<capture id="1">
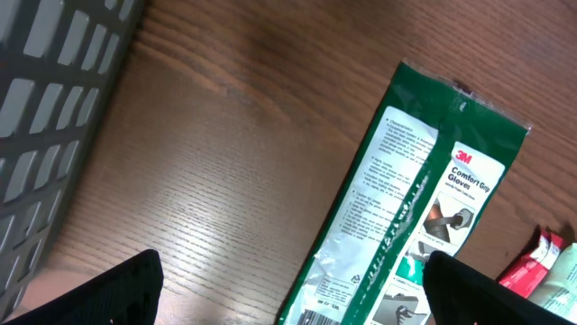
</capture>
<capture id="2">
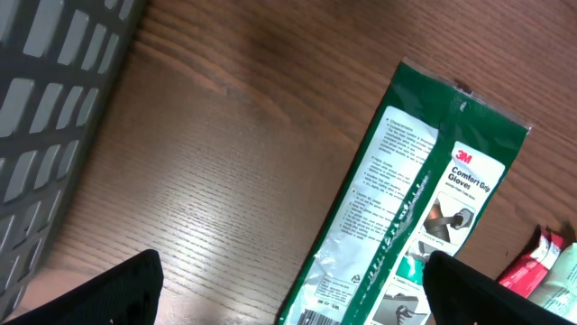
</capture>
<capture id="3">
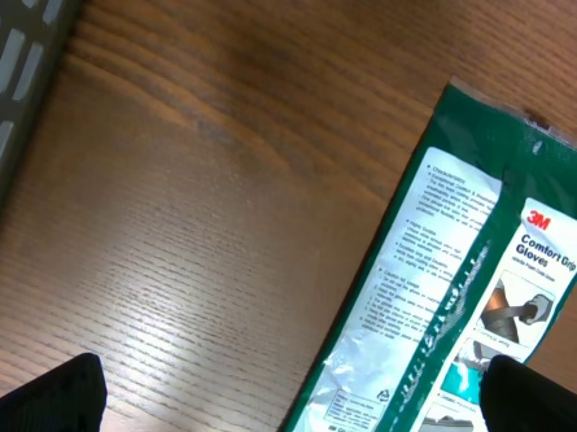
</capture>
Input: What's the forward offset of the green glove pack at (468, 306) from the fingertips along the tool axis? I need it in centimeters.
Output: 14.0
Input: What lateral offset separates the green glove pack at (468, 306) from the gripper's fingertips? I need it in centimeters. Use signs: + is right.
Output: +11.0
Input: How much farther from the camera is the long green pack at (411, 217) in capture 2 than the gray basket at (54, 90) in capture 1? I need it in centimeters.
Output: 11.5
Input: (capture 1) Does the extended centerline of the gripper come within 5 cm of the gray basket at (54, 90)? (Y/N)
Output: N
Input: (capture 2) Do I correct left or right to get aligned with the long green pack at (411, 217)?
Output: right
